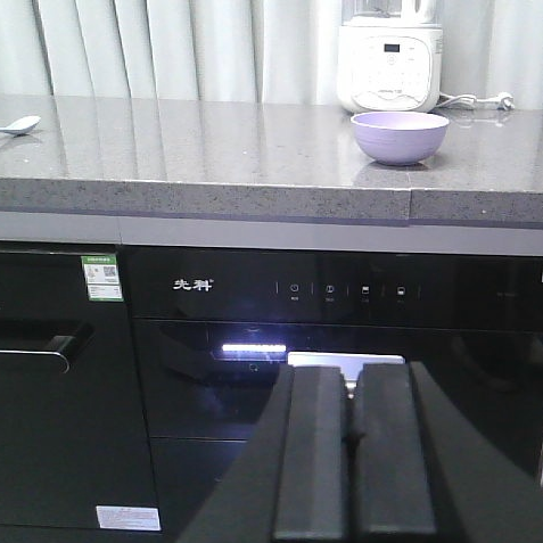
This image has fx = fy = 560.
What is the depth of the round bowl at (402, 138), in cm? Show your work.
Actual span ≈ 11.7 cm
Edge pixels: (355, 138), (443, 138)
Span in pixels = 443 - 355 = 88 px
Distance from the camera = focal length × actual span / span in pixels = 560 × 11.7 / 88 = 74.5 cm
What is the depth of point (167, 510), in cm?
92.5
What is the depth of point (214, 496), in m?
0.075
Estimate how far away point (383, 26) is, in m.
1.044
